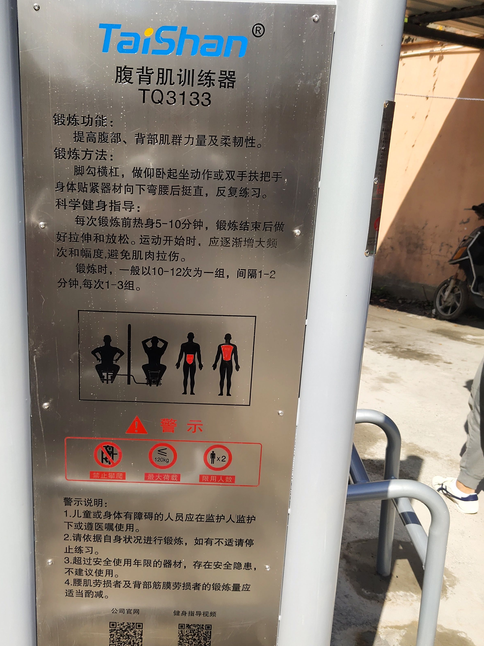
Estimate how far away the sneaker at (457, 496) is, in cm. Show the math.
Opposite edges: (433, 477), (478, 509)
True size across the line of sight: about 23.8 cm
Apparent size = sqrt((478 - 433)^2 + (509 - 477)^2) = 55 px
Focal length: about 710 px
Distance = focal length * true size / apparent size = 710 * 23.8 / 55 = 307.2 cm
